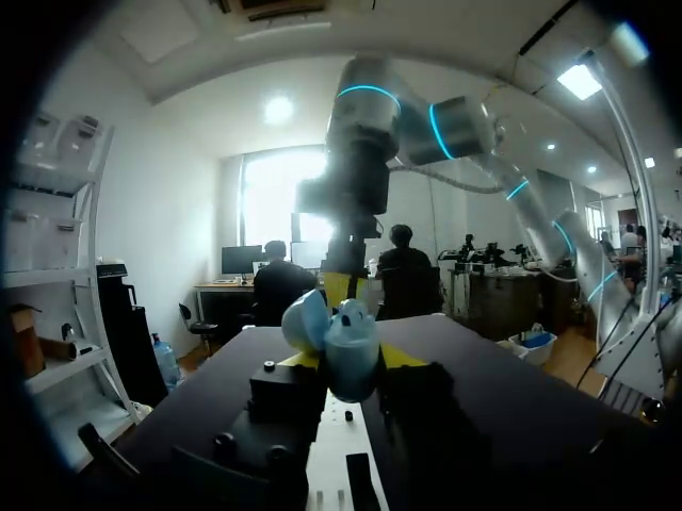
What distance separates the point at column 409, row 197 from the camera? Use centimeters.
About 294.6 centimeters from the camera.
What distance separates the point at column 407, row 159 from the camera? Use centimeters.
About 34.3 centimeters from the camera.
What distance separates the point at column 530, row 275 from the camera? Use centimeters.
About 133.4 centimeters from the camera.
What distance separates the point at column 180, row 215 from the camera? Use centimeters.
About 187.4 centimeters from the camera.
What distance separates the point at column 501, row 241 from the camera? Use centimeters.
About 260.4 centimeters from the camera.
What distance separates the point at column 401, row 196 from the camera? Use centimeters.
About 292.7 centimeters from the camera.
